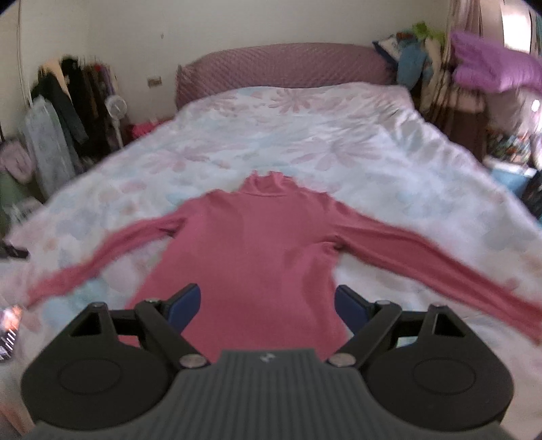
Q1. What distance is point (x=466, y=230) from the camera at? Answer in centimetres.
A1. 47

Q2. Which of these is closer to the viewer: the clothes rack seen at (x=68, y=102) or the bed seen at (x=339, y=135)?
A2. bed

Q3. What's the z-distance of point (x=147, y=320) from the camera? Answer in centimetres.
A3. 7

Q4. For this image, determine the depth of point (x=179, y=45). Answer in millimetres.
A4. 1908

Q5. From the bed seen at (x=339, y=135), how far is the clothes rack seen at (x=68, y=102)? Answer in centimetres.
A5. 217

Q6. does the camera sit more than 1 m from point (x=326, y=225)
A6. no

